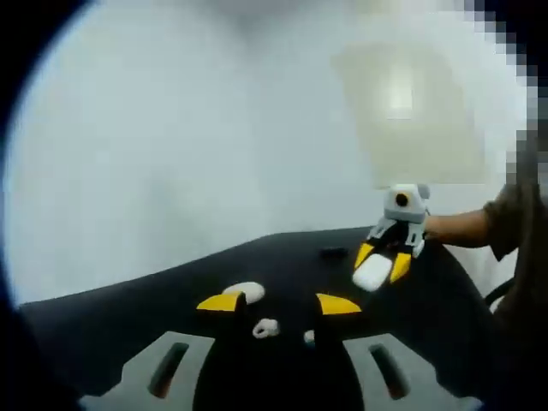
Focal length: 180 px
The surface at (312, 205) vs the surface at (169, 211): is the first one nearer the camera? Write 1 for yes and 0 for no. 0
Checking: how far is the surface at (140, 204) from the surface at (169, 211) in inches? 4.2 inches
the surface at (384, 116) or the surface at (140, 204) nearer to camera the surface at (140, 204)
What's the spatial distance between the surface at (428, 169) and the surface at (312, 205) in inches? 22.9 inches
Which is the far one, the surface at (346, 203) or the surface at (151, 220)? the surface at (346, 203)
The surface at (346, 203) from the surface at (384, 116), distance in inches? 17.8 inches
